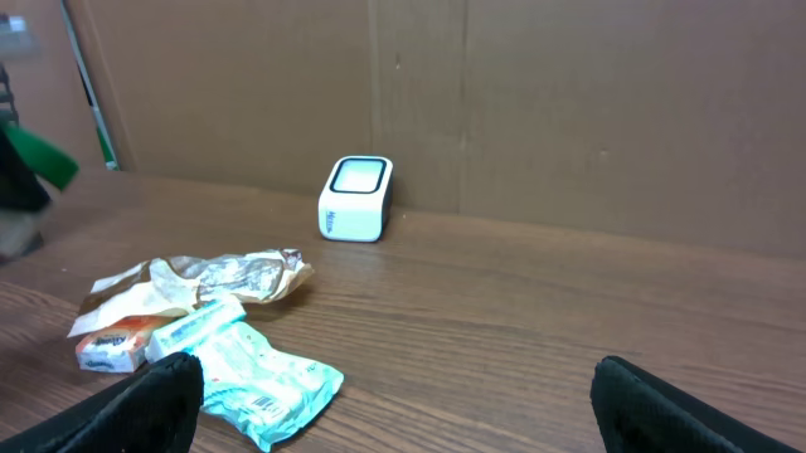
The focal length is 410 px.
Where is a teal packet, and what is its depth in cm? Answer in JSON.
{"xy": [270, 388], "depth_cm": 29.7}
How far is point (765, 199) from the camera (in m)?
0.49
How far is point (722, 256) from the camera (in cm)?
51.3
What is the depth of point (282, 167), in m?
0.76
